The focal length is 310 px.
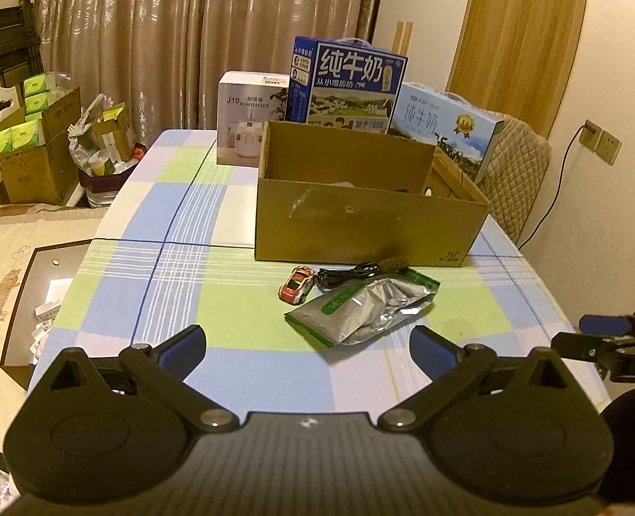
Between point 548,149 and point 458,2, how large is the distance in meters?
0.604

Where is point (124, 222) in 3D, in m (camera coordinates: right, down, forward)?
(-0.313, -0.057, 0.438)

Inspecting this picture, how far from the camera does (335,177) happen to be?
0.585 meters

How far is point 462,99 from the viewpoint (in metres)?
0.670

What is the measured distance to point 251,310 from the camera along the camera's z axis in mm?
365

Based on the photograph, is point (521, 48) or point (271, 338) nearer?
point (271, 338)

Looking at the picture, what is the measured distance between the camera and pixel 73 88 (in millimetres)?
878

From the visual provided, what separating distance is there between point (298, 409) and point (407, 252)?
276 millimetres

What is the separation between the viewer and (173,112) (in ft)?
4.672

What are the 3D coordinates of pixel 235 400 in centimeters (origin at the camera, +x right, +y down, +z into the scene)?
(-7.9, 14.0, 27.6)

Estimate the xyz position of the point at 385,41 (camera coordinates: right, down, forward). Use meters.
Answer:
(0.307, -0.947, 1.108)

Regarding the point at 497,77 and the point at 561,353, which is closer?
the point at 561,353

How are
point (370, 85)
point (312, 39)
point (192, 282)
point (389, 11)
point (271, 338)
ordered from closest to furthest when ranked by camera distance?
1. point (271, 338)
2. point (192, 282)
3. point (312, 39)
4. point (370, 85)
5. point (389, 11)

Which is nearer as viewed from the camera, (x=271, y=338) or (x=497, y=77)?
(x=271, y=338)

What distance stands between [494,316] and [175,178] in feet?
2.012

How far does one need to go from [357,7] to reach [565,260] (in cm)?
140.4

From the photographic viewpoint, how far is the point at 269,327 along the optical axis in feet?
1.153

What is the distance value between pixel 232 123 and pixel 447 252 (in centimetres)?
45.9

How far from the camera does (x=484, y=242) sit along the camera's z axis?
1.857 ft

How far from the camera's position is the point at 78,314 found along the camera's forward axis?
0.984 feet

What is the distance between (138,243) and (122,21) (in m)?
1.486

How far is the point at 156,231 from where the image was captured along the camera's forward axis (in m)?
0.439

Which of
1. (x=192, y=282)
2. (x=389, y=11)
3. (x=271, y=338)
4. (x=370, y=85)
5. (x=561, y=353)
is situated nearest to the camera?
(x=561, y=353)
